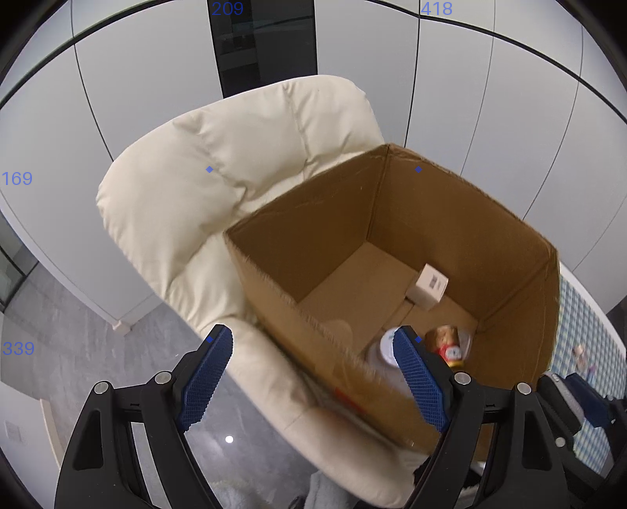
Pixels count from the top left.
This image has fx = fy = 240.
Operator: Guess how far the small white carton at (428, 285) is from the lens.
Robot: roughly 35.7cm
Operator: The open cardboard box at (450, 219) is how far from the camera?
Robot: roughly 31.1cm
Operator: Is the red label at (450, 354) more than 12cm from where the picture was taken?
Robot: yes
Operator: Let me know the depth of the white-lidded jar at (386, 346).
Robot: roughly 30.3cm
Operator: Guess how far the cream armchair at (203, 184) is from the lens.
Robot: roughly 27.8cm
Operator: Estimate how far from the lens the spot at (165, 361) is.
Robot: roughly 74.3cm
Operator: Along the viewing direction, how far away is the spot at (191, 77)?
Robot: roughly 45.2cm
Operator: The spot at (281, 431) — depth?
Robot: roughly 19.9cm
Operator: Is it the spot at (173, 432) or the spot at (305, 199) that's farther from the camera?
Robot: the spot at (305, 199)
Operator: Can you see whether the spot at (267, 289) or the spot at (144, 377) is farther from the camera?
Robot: the spot at (144, 377)
